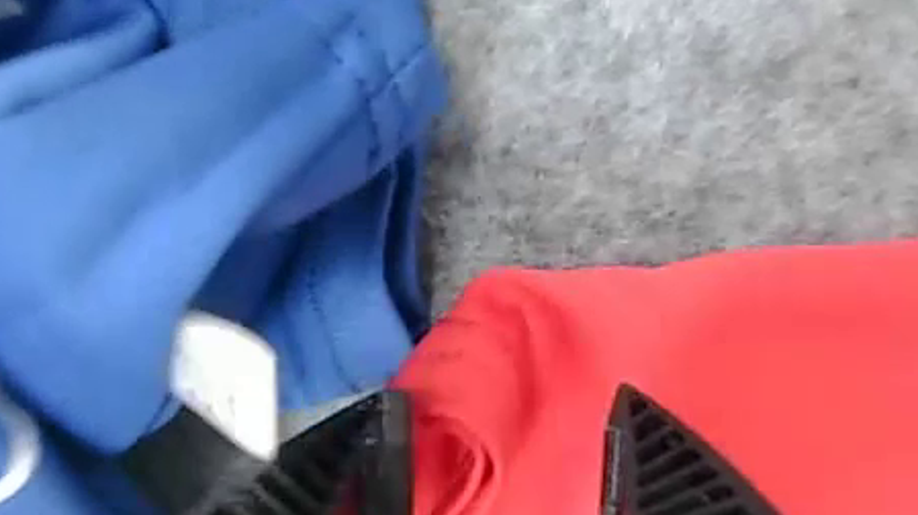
<question>Planning a pinch grasp on the small white tag at pixel (225, 366): how wide is it?
A) 6.1 centimeters
B) 1.5 centimeters
C) 12.4 centimeters
D) 3.0 centimeters</question>
<answer>B</answer>
<question>Need depth of the smooth red cloth from the camera.
A) 13.7 centimeters
B) 24.9 centimeters</question>
<answer>A</answer>
<question>Could you tell me how far apart the small white tag at pixel (225, 366) and the smooth red cloth at pixel (775, 352) really are?
A) 26.6 centimeters
B) 7.9 centimeters
C) 14.5 centimeters</question>
<answer>B</answer>
<question>At what distance from the camera does the small white tag at pixel (225, 366) appear?
A) 11.0 centimeters
B) 71.5 centimeters
C) 20.6 centimeters
D) 38.3 centimeters</question>
<answer>A</answer>
